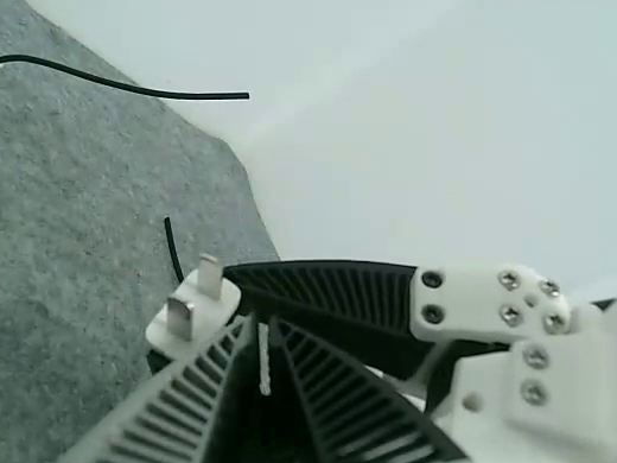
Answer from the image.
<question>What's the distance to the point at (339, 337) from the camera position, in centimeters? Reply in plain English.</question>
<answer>The estimated depth of the point at (339, 337) from the camera is 15.9 cm.</answer>
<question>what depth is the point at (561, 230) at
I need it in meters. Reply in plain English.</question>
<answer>The point at (561, 230) is at a depth of 0.617 m.</answer>
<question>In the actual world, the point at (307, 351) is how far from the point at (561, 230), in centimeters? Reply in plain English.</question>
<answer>Between the point at (307, 351) and the point at (561, 230), the distance is 58.1 cm.</answer>
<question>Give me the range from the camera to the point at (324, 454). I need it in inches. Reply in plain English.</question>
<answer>Looking through the camera, the point at (324, 454) is about 3.3 in away.</answer>
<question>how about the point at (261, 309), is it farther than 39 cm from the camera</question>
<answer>no</answer>
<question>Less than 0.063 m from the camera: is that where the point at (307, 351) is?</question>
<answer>no</answer>
